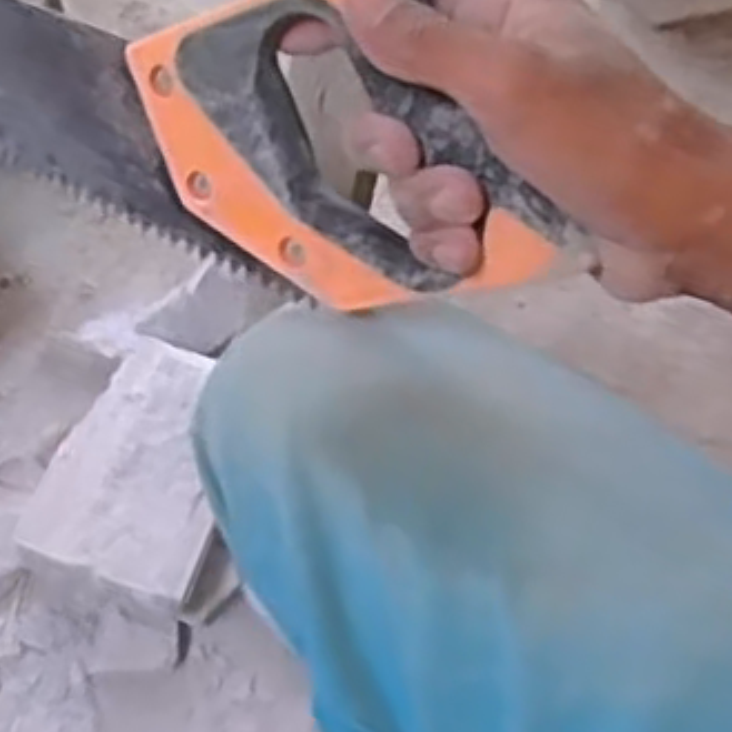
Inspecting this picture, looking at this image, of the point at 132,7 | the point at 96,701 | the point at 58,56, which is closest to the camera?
the point at 58,56

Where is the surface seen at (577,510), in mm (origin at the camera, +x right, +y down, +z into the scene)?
(66, 45, 429)

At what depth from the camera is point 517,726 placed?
1.387ft

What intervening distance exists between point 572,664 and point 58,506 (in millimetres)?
385

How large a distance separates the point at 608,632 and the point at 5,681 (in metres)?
0.41

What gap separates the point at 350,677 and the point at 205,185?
170 mm

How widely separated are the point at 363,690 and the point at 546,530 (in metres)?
0.08

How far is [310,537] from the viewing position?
1.436 feet

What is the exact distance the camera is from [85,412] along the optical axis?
79.0 cm

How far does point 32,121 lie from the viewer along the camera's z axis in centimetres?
49.5

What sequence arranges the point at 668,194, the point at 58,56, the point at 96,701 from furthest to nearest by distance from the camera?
the point at 96,701 → the point at 58,56 → the point at 668,194

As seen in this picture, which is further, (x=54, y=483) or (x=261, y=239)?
(x=54, y=483)

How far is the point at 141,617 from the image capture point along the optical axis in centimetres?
73.0

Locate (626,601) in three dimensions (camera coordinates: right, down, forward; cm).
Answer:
(7.9, 7.1, 42.2)

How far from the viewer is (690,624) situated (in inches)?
16.55

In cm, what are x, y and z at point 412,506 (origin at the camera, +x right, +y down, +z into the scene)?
(1.4, 4.4, 42.7)

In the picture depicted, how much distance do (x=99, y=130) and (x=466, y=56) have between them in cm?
17.1

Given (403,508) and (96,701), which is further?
(96,701)

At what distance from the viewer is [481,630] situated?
42.3cm

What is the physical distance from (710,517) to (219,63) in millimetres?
214

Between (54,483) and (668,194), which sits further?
(54,483)

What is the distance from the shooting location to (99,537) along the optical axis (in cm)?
72.1

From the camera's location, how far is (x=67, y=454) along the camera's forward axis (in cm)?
75.0
